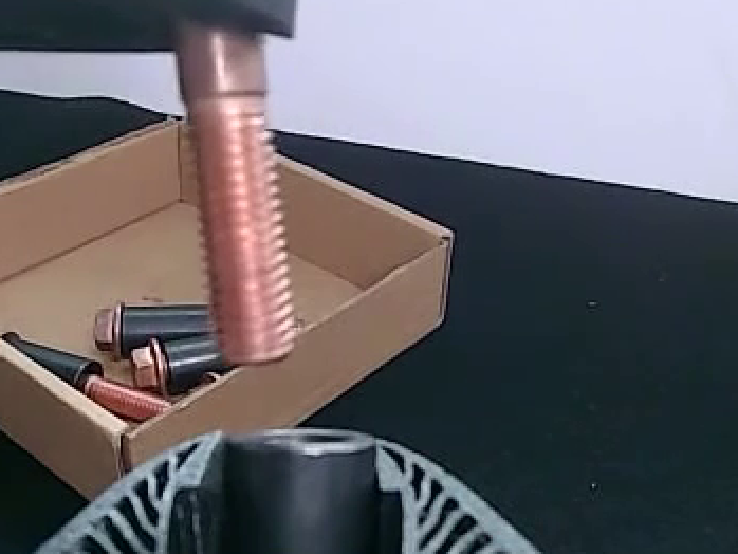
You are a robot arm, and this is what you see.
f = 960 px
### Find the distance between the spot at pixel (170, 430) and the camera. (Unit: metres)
Somewhere near 0.269 m.

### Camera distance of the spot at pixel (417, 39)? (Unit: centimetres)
49.1 cm, roughly.

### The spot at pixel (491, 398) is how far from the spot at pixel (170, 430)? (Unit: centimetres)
Around 13.7 cm.

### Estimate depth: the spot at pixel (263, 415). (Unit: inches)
12.0 in or so.

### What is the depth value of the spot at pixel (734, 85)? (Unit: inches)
It's 17.9 in away.

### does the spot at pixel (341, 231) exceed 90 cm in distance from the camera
no

